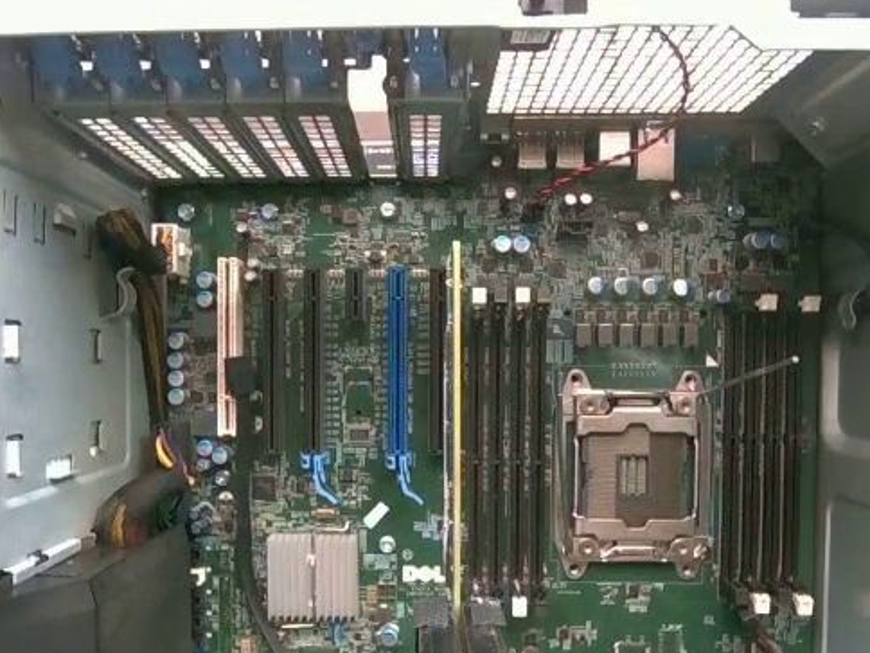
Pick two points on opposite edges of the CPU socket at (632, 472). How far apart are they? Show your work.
Physical size ≈ 8.4 cm
Edge pixels: (632, 391), (632, 562)
Size in pixels = 562 - 391 = 171 px
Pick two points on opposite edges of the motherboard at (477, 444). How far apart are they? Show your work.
Physical size ≈ 30.4 cm
Edge pixels: (196, 453), (814, 435)
Size in pixels = √((814 - 196)² + (453 - 435)²) = 618 px
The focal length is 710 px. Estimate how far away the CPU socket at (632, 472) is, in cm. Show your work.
Distance = focal length · physical size / size in pixels = 710 · 8.4 / 171 = 34.9 cm
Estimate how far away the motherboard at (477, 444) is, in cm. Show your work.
Distance = focal length · physical size / size in pixels = 710 · 30.4 / 618 = 34.9 cm
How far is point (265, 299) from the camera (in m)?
0.343
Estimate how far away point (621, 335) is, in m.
0.342
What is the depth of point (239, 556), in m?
0.347
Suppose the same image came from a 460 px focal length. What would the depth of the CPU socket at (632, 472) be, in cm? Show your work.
Distance = focal length · physical size / size in pixels = 460 · 8.4 / 171 = 22.6 cm
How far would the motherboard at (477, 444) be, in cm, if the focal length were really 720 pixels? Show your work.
Distance = focal length · physical size / size in pixels = 720 · 30.4 / 618 = 35.4 cm
